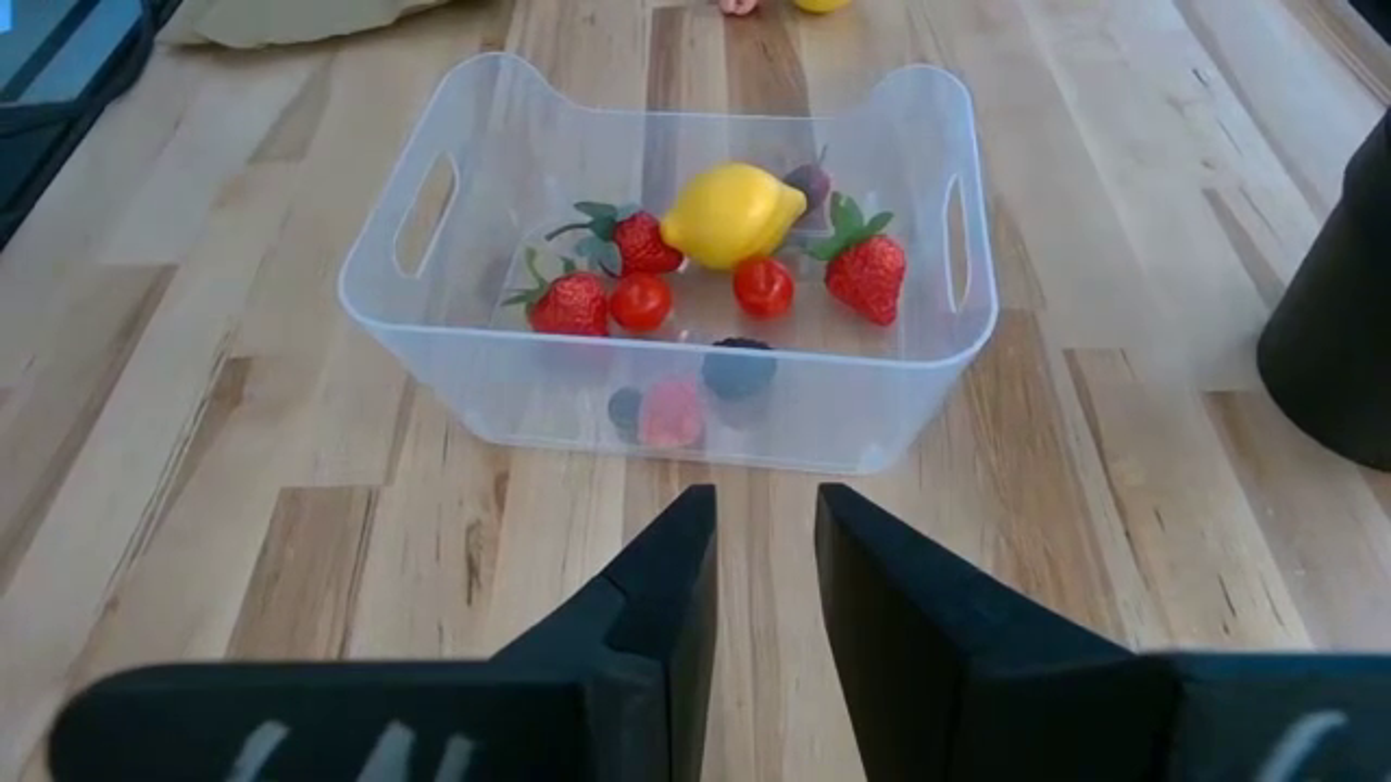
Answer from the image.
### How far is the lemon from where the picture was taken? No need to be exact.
The estimated depth of the lemon from the camera is 11 inches.

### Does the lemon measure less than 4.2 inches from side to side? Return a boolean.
True

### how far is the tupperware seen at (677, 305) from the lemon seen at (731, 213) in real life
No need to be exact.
Straight-line distance, the lemon to the tupperware: 2 inches.

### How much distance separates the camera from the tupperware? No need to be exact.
The camera is separated from the tupperware by 12 inches.

